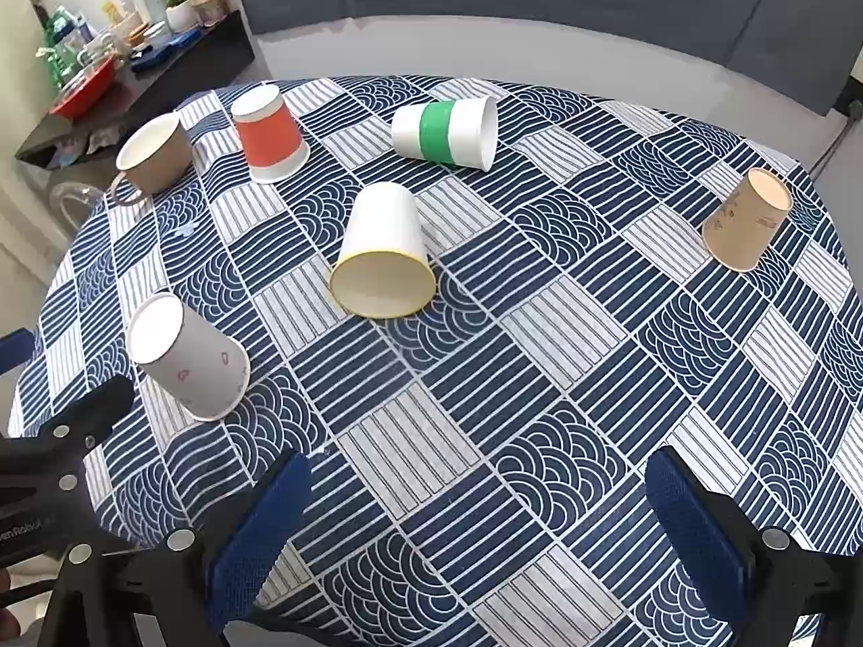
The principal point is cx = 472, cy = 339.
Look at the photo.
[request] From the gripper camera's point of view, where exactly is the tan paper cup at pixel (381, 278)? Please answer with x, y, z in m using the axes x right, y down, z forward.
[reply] -0.064, -0.040, 0.287
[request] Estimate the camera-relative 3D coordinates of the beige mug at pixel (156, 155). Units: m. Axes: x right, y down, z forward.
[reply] -0.372, -0.211, 0.348
